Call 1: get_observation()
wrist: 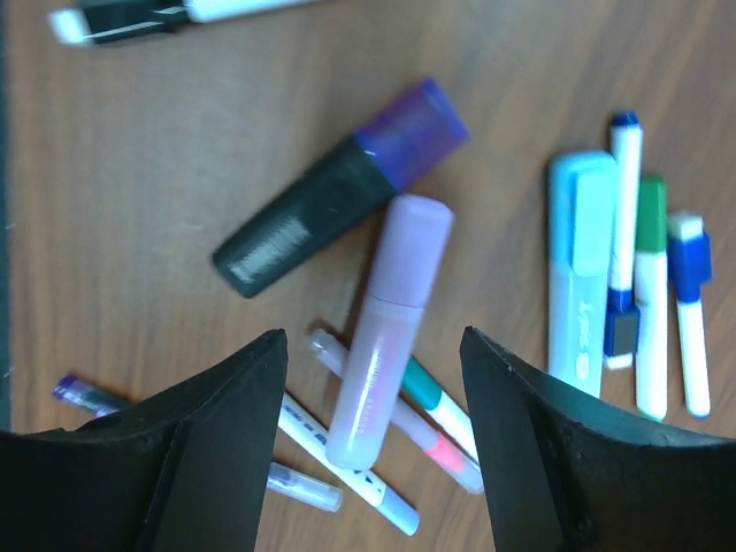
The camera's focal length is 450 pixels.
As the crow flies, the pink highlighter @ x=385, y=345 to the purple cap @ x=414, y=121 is 0.08m.
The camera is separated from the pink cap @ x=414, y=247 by 0.17m.
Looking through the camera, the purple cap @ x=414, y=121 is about 0.15m away.
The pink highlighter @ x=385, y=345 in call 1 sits 0.18m from the camera.
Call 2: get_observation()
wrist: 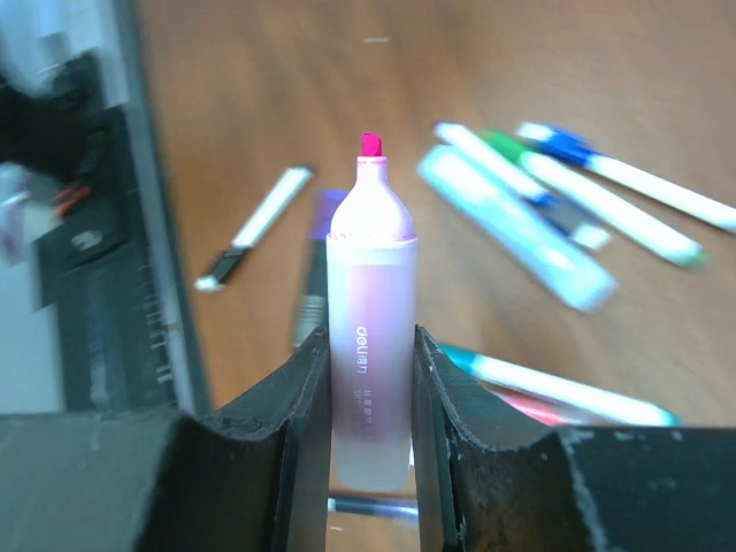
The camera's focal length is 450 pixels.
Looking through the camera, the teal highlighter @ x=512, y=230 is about 0.23m away.
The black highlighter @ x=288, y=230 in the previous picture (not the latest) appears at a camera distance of 0.16m.
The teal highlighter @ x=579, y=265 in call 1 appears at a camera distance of 0.18m.
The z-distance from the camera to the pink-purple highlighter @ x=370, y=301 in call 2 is 0.12m.
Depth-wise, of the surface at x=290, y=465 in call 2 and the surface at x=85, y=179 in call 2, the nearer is the surface at x=290, y=465 in call 2.
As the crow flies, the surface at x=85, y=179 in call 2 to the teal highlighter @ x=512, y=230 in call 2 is 0.36m.
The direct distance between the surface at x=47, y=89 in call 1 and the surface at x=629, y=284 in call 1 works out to 0.23m.
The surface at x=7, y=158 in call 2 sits 0.33m from the camera.
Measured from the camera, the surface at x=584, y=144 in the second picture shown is 0.23m away.
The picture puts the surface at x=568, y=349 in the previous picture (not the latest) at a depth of 0.20m.
